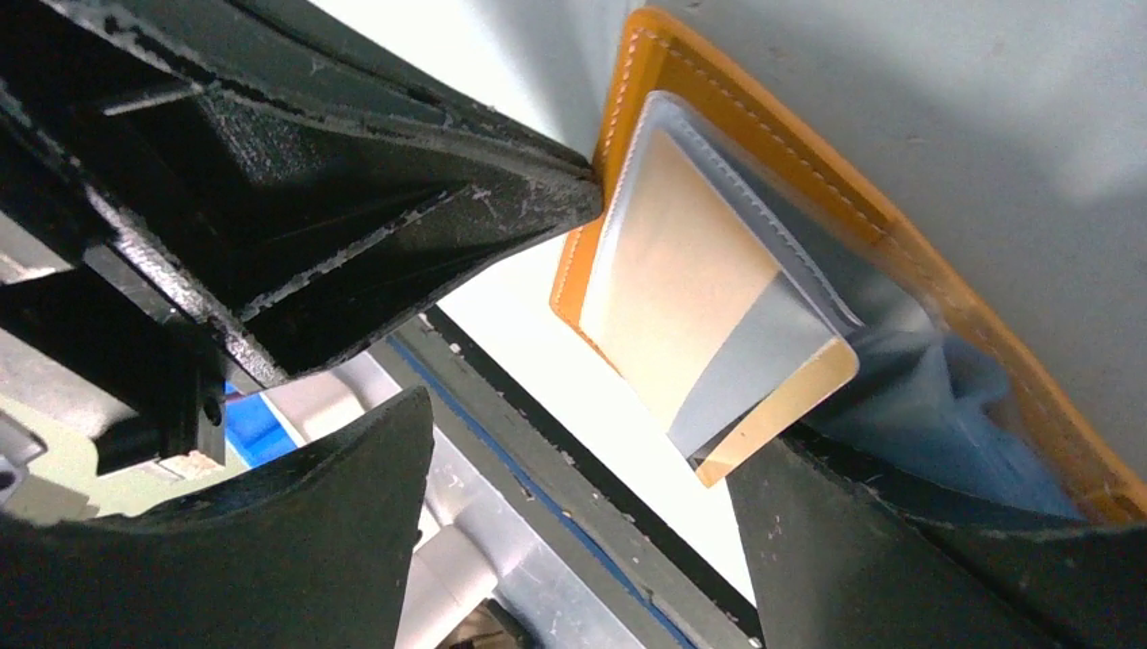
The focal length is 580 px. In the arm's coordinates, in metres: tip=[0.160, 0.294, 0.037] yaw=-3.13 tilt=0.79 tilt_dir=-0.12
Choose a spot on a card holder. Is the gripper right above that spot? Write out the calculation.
Card holder: at (667, 61)
Spot straight below the gripper: (616, 362)
Error right in the image ~ 0.001 m
Error up in the image ~ 0.077 m
Image right, in the arm's axes = (cos(yaw), sin(yaw)) = (cos(-3.13), sin(-3.13)) = (-1.000, -0.012)
Image up, in the arm's axes = (-sin(yaw), cos(yaw)) = (0.012, -1.000)
Move = error right * image right + error up * image up = 0.001 * (-1.000, -0.012) + 0.077 * (0.012, -1.000) = (0.000, -0.077) m
Goal = tip + move = (0.160, 0.294) + (0.000, -0.077) = (0.160, 0.217) m
Distance to move = sqrt(0.000**2 + (-0.077)**2) = 0.077 m
Lined up (within 0.02 m)? 0.077 >= 0.02, so no
